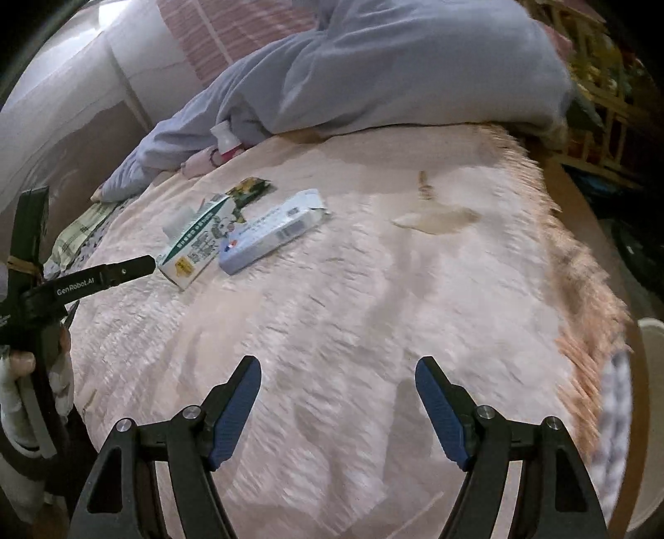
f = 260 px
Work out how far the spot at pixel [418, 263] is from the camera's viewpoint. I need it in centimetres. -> 17.1 centimetres
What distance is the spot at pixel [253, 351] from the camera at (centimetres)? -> 17.7 centimetres
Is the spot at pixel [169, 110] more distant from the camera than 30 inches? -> Yes
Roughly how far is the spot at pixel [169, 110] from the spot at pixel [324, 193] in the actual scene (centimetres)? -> 199.6 centimetres
